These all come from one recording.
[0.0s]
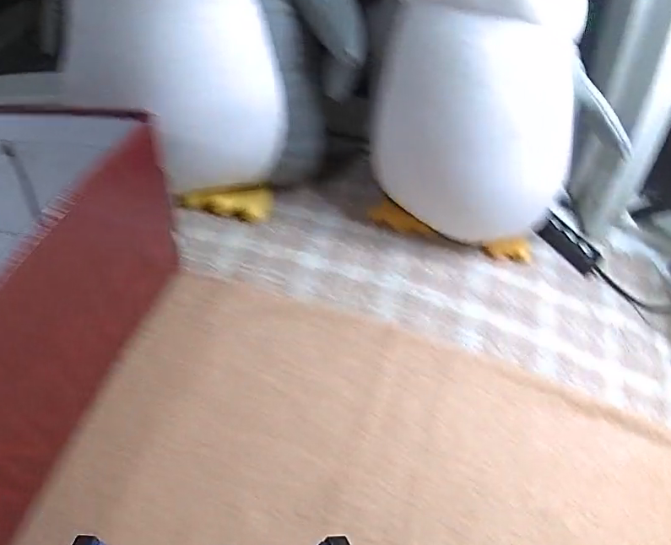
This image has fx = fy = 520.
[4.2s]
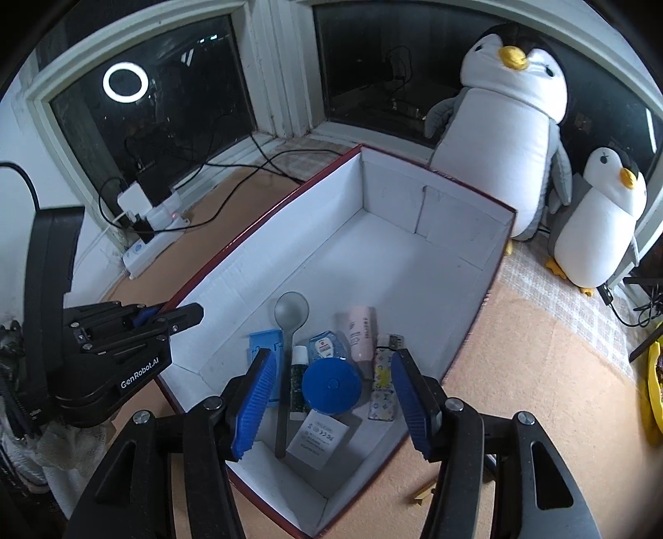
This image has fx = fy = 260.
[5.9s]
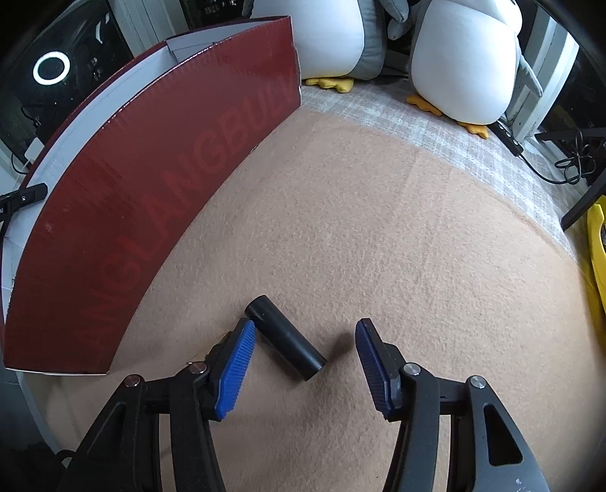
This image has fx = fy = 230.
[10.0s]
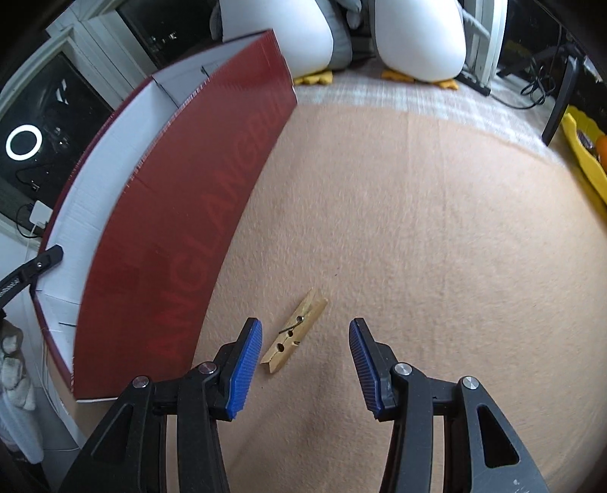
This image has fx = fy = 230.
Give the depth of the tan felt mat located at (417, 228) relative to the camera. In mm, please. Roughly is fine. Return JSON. {"value_mm": 155}
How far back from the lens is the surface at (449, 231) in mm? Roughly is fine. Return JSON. {"value_mm": 149}
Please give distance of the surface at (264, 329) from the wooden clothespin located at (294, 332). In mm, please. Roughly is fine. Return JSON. {"value_mm": 26}
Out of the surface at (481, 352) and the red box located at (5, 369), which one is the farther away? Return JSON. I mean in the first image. {"value": "surface at (481, 352)"}
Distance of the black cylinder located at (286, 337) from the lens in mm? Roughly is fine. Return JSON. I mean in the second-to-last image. {"value_mm": 119}
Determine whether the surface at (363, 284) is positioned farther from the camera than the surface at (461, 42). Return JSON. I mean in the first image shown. {"value": true}
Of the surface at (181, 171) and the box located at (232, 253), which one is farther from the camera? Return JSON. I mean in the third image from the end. {"value": "surface at (181, 171)"}
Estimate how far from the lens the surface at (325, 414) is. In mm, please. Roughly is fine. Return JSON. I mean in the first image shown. {"value_mm": 239}
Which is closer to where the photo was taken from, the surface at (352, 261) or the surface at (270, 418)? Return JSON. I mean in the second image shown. {"value": "surface at (270, 418)"}
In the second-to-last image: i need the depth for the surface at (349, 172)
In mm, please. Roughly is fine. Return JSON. {"value_mm": 168}
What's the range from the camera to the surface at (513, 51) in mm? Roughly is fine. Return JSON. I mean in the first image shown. {"value_mm": 247}
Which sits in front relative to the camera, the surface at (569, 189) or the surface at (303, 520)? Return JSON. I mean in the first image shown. {"value": "surface at (303, 520)"}
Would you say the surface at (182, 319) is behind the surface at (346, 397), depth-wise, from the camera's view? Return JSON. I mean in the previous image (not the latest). {"value": true}
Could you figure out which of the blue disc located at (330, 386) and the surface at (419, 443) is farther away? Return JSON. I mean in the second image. {"value": "blue disc located at (330, 386)"}
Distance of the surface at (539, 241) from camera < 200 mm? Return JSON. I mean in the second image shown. {"value": false}
